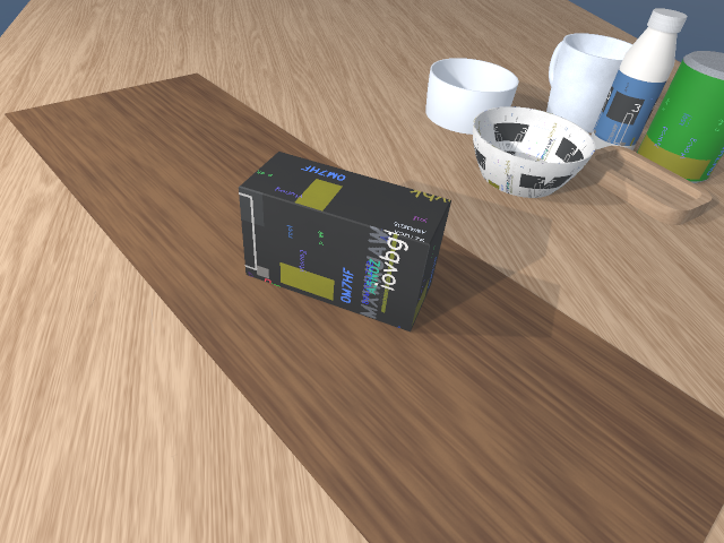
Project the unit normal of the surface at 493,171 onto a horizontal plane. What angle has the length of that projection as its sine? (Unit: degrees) ~66°
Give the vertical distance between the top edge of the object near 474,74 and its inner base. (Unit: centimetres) ~4.6 cm
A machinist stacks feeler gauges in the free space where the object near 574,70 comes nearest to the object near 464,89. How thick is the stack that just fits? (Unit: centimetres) ~5.0 cm
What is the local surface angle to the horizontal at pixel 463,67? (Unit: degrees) ~88°
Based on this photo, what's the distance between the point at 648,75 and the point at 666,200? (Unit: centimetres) ~12.5 cm
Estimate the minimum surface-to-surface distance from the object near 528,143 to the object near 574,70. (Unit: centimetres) ~8.3 cm
